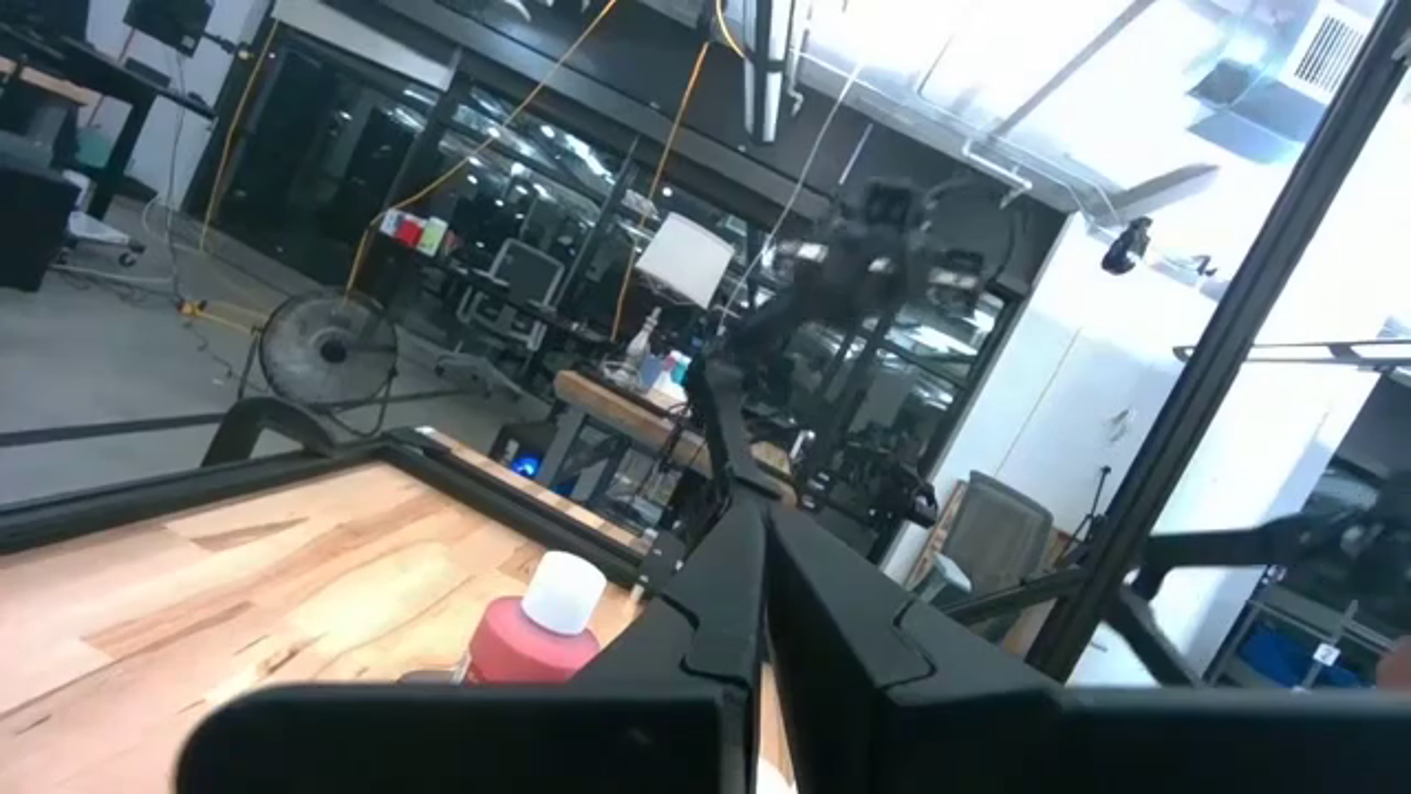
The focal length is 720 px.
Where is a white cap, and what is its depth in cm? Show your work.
Location: (569, 583)
Opposite edges: (546, 629), (579, 559)
Apparent size = sqrt((579 - 546)^2 + (629 - 559)^2) = 77 px
True size ≈ 2.8 cm
Depth = focal length * true size / apparent size = 720 * 2.8 / 77 = 26.2 cm
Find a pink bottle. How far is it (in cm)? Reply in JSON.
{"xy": [532, 640], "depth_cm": 26.1}
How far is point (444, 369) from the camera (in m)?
3.730
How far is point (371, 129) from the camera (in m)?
3.989
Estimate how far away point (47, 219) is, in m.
2.826
